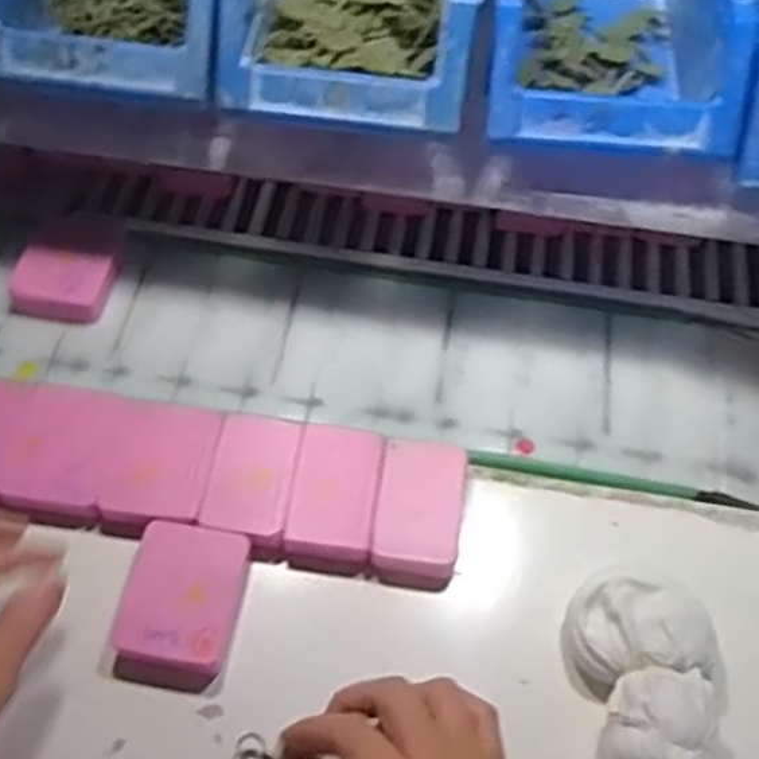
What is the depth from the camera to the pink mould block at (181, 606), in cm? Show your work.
Opposite edges: (199, 526), (159, 687)
Real size parallel to the image plane ≈ 8.2 cm
Size in pixels = √((199 - 159)² + (687 - 526)²) = 166 px
Focal length ≈ 930 px
Depth = focal length · real size / size in pixels = 930 · 8.2 / 166 = 45.9 cm
